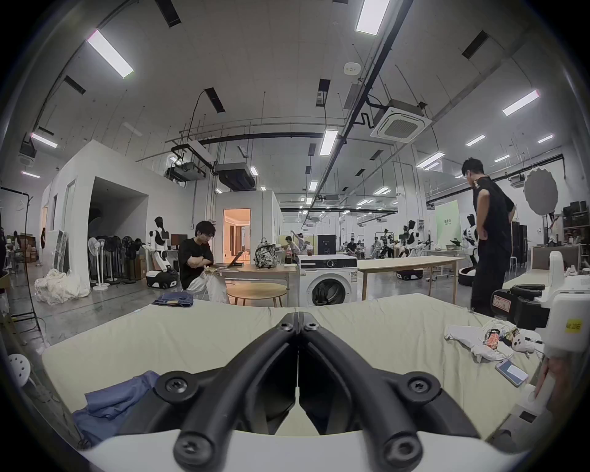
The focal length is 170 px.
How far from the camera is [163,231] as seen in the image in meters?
3.165

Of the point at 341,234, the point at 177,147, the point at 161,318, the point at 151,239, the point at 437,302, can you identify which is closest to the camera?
the point at 161,318

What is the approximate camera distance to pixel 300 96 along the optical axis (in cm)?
413.0

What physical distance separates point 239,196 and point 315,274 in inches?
232.51

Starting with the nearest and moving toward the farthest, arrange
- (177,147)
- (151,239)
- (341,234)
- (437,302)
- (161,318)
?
(161,318), (437,302), (151,239), (177,147), (341,234)

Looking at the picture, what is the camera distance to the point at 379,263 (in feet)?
6.624

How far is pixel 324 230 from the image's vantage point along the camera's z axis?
27.633 ft

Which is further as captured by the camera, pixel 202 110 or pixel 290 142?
pixel 290 142

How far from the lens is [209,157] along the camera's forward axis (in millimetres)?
4235

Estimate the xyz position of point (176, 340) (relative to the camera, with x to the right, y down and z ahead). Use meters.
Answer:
(-0.505, 0.440, 0.544)

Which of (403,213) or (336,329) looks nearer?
(336,329)

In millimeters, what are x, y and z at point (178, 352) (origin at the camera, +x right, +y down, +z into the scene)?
(-443, 440, 469)

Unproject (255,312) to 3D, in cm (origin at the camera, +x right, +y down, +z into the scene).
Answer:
(-24.9, 47.2, 100.4)

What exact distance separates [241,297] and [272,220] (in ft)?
17.122

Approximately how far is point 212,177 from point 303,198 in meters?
4.375

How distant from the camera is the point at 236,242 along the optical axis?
6.804 metres

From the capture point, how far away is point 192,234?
5794mm

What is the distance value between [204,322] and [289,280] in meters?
1.101

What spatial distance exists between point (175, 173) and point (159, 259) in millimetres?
3456

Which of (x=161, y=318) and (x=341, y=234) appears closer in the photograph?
(x=161, y=318)

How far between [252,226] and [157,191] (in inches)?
144.49

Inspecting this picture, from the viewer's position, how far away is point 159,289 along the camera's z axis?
2.879 meters

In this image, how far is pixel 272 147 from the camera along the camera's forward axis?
7020mm
